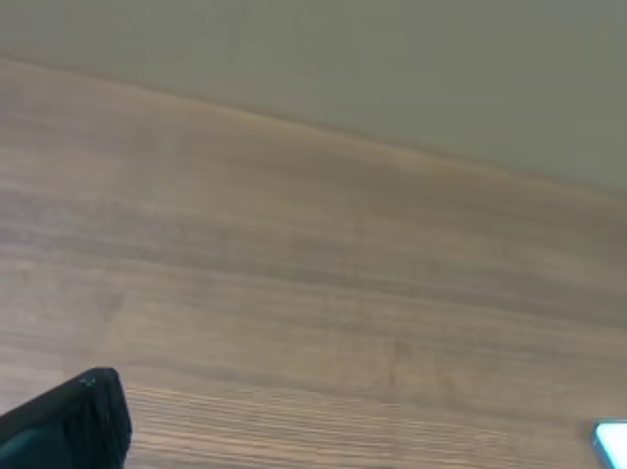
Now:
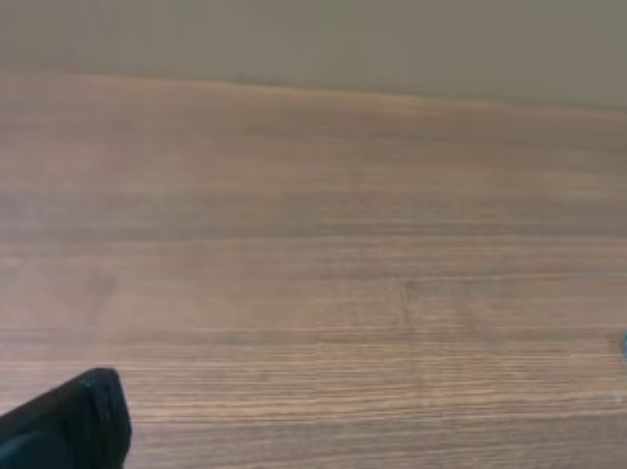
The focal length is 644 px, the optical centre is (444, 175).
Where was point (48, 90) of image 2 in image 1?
[78, 94]
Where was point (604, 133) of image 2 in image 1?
[597, 218]
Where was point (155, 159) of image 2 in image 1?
[172, 180]
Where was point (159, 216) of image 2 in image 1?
[170, 240]
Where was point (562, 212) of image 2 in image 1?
[549, 292]
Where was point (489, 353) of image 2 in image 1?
[465, 424]
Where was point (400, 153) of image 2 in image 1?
[403, 209]
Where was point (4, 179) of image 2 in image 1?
[28, 179]
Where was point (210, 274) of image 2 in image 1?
[213, 306]
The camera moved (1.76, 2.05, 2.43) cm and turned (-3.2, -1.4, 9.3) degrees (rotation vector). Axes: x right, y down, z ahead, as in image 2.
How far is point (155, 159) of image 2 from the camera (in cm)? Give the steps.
Match in image 1: (172, 180)
Lens distortion: small
Without the rotation = (172, 180) rotated by (3.2, 1.4, -9.3) degrees = (192, 186)
Disparity in x = 192 − 155 = 37 px
Pixels from centre = 192 − 444 = -252 px
Depth = (focal length × move right − pixels from centre × move ahead) ÷ disparity = (644 × 1.76 − (-252) × 2.43) ÷ 37 = (1133.44 − (-612.36)) ÷ 37 = 1745.8 ÷ 37 = 47.2 cm
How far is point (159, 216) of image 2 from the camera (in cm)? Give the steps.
Match in image 1: (170, 240)
Lens distortion: small
Without the rotation = (170, 240) rotated by (3.2, 1.4, -9.3) degrees = (201, 245)
Disparity in x = 201 − 159 = 42 px
Pixels from centre = 201 − 444 = -243 px
Depth = (focal length × move right − pixels from centre × move ahead) ÷ disparity = (644 × 1.76 − (-243) × 2.43) ÷ 42 = (1133.44 − (-590.49)) ÷ 42 = 1723.93 ÷ 42 = 41.0 cm
